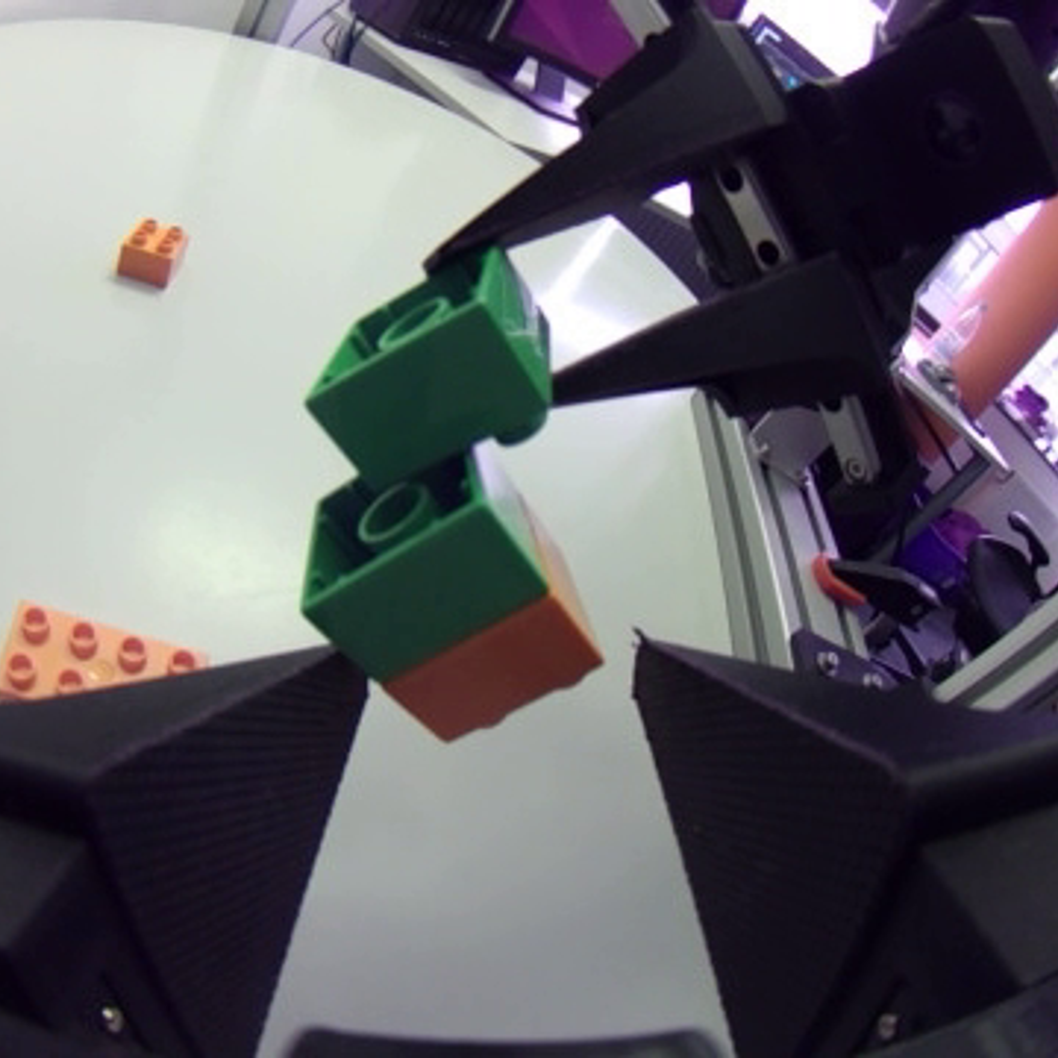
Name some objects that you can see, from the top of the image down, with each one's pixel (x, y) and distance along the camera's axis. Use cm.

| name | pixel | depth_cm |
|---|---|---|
| computer monitor | [583, 39] | 115.8 |
| computer monitor | [789, 57] | 137.8 |
| orange toy brick | [151, 254] | 30.2 |
| orange toy brick | [548, 645] | 9.9 |

